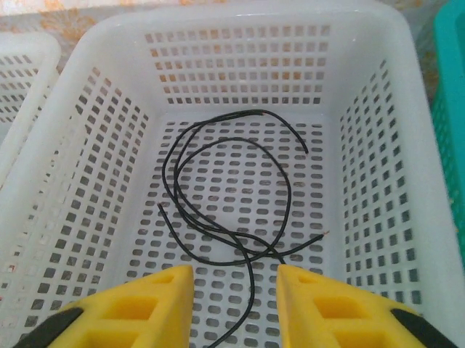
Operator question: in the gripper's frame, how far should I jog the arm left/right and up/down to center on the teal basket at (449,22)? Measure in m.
Right by 0.146 metres, up by 0.080 metres
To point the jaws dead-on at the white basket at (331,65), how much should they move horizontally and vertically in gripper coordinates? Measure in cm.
Right by 8.5 centimetres, up by 4.8 centimetres
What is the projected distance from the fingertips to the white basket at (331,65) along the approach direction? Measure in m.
0.198 metres
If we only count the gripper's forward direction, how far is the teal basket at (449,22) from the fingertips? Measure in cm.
15.0 centimetres
